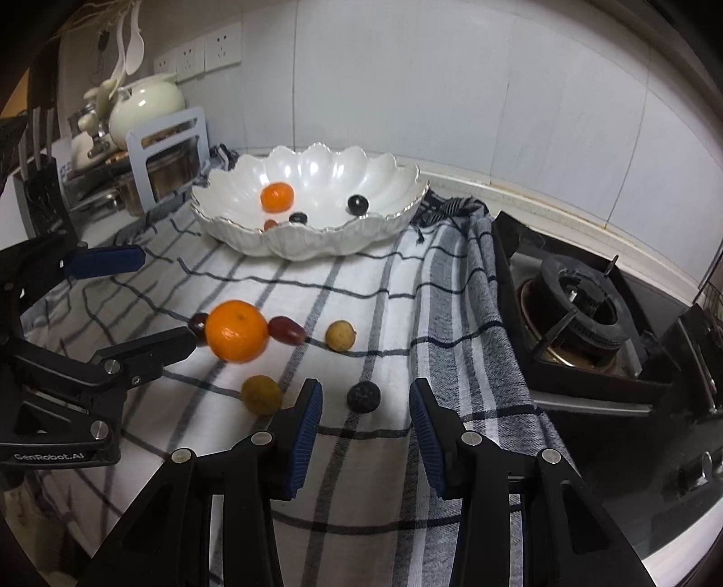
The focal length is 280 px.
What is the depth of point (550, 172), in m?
0.34
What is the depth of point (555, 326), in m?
0.15
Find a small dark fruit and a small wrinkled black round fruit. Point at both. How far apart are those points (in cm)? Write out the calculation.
Small dark fruit: at (197, 323), depth ≈ 18.8 cm
Small wrinkled black round fruit: at (365, 396), depth ≈ 16.9 cm
Gap across the image ≈ 13.8 cm
Depth gap = 18.8 - 16.9 = 1.9 cm
Straight-line distance = √(gap across the image² + depth gap²) = √(13.8² + 1.9²) = 13.9 cm
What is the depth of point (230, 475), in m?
0.06
